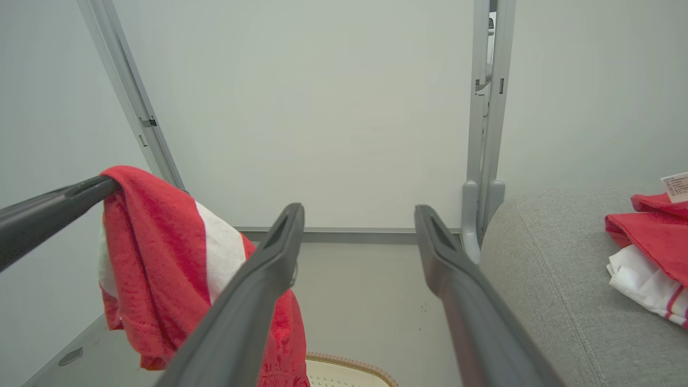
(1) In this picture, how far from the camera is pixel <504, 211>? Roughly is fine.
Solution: 19 inches
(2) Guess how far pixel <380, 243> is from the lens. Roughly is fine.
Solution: 37 inches
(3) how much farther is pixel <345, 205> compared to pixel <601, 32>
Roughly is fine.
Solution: 14 inches
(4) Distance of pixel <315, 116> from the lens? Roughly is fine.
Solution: 31 inches
